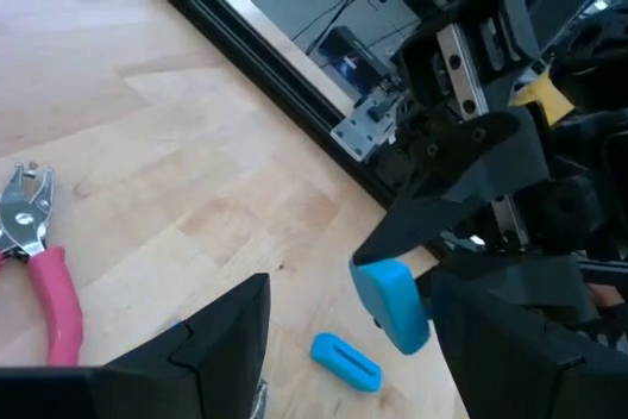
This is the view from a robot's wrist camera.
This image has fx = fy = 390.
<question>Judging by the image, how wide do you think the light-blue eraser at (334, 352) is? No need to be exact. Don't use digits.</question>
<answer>one inch</answer>
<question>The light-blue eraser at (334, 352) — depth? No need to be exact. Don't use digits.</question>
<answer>eleven inches</answer>
